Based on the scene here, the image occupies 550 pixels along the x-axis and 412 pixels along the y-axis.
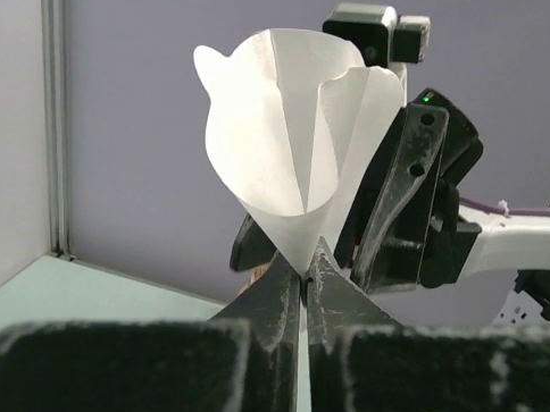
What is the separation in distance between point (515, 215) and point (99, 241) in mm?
849

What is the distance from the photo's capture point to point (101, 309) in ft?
2.78

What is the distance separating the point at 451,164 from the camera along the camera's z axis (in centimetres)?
33.5

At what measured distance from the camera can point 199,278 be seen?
3.213ft

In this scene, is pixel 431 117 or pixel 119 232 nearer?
pixel 431 117

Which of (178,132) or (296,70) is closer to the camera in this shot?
(296,70)

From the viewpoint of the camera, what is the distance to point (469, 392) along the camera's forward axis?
1.22 inches

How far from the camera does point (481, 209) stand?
409 millimetres

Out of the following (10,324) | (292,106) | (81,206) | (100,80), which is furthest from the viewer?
(81,206)

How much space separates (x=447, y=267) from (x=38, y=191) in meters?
0.83

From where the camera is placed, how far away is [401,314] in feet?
2.99

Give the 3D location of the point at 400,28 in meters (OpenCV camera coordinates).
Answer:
(0.077, -0.108, 0.262)

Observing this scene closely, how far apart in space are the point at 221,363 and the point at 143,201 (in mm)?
935

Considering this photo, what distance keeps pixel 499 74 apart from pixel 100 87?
70.5 centimetres

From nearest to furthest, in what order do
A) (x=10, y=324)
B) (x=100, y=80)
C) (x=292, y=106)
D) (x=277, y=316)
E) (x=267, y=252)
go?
1. (x=277, y=316)
2. (x=292, y=106)
3. (x=267, y=252)
4. (x=10, y=324)
5. (x=100, y=80)

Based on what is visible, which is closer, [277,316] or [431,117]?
[277,316]

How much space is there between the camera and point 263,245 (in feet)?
0.77

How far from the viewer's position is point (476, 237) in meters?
0.37

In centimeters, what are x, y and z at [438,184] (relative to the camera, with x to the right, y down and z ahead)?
(12.8, -1.7, 33.9)

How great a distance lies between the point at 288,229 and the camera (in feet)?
0.39

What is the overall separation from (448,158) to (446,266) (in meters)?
0.09

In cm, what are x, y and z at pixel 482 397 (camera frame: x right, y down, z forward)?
(1.5, 1.4, 3.1)

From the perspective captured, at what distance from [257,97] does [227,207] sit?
29.90 inches
